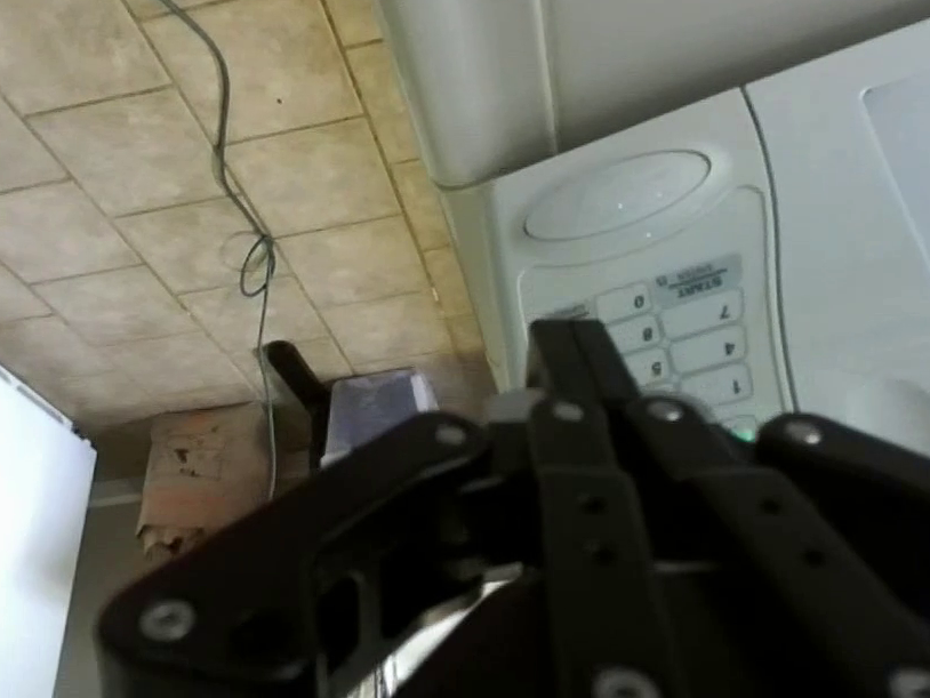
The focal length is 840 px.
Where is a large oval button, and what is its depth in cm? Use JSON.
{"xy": [619, 194], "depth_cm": 28.0}
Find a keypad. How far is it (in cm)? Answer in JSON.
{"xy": [706, 331], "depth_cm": 24.8}
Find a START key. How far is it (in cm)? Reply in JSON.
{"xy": [696, 281], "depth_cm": 25.6}
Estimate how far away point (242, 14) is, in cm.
140.9
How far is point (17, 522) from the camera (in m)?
2.291
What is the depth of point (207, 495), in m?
2.459
